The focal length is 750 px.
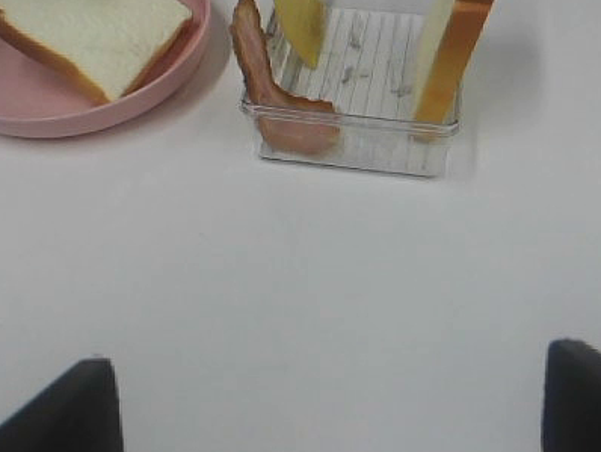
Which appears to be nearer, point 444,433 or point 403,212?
point 444,433

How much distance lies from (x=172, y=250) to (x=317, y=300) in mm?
92

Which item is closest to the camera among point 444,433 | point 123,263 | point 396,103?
point 444,433

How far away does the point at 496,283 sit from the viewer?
0.42m

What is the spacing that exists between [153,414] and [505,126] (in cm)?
29.1

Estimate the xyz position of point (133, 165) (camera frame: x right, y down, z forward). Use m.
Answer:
(-0.107, -0.039, 0.489)

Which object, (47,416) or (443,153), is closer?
(47,416)

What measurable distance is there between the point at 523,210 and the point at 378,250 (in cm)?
9.4

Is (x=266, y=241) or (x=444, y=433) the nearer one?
(x=444, y=433)

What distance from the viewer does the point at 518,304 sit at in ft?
1.36

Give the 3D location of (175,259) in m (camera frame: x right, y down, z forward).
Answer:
(-0.072, 0.019, 0.441)

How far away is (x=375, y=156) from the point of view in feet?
1.55

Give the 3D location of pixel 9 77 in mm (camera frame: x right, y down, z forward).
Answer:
(-204, -104, 536)

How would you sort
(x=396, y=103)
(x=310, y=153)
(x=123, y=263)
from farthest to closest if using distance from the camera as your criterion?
(x=396, y=103)
(x=310, y=153)
(x=123, y=263)

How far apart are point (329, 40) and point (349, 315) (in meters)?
0.24

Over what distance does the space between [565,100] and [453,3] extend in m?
0.14

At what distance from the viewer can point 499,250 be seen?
43.7 centimetres

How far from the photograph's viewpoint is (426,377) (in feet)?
1.27

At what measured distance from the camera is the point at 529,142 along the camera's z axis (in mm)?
491

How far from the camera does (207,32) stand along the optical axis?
533 mm

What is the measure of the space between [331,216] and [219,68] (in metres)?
0.16

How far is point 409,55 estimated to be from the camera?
55.3 cm

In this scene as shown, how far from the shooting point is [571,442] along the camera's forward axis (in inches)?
4.29
